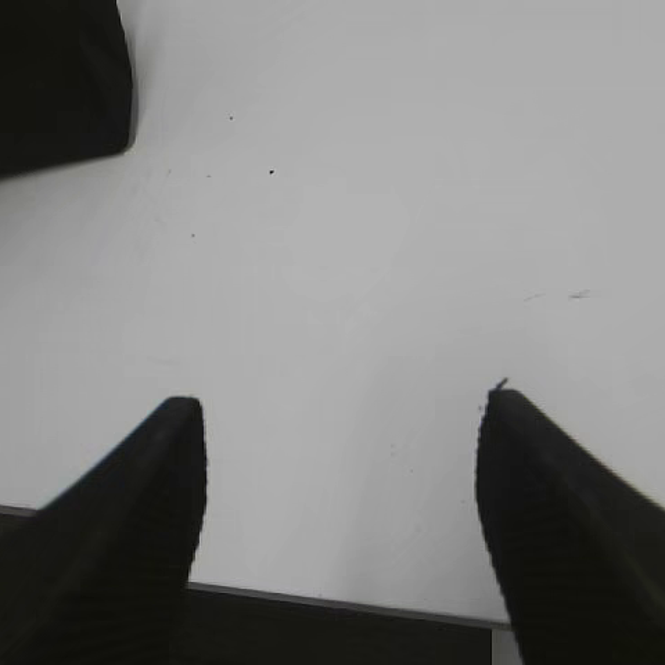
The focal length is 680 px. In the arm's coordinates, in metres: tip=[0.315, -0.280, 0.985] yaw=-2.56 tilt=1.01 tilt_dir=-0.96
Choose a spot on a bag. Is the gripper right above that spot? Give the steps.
Bag: pixel (14, 82)
Going straight down, the gripper lands at: (363, 642)
Gap right in the image ≈ -0.208 m
Gap up in the image ≈ 0.316 m
Image right, in the arm's axes = (cos(yaw), sin(yaw)) = (cos(-2.56), sin(-2.56)) = (-0.836, -0.549)
Image up, in the arm's axes = (-sin(yaw), cos(yaw)) = (0.549, -0.836)
Move = gap right * image right + gap up * image up = -0.208 * (-0.836, -0.549) + 0.316 * (0.549, -0.836) = (0.347, -0.150) m
Target = tip + move = (0.315, -0.280) + (0.347, -0.150) = (0.662, -0.430) m
Length of the move = sqrt(0.347^2 + (-0.150)^2) = 0.378 m
Lined up (within 0.02 m)? 0.378 >= 0.02, so no
